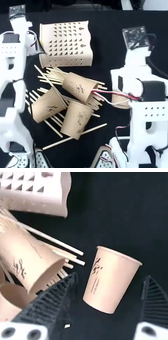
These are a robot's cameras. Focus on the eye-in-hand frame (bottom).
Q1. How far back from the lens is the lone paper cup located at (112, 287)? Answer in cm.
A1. 22.5 cm.

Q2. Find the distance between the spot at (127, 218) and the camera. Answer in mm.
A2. 288 mm.

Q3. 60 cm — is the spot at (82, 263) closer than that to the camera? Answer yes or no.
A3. Yes.

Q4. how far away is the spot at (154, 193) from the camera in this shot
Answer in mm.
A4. 291 mm.

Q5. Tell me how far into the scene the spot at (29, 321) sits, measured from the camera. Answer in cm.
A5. 8.4 cm.

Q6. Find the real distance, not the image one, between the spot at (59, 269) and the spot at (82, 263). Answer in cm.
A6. 4.3 cm.

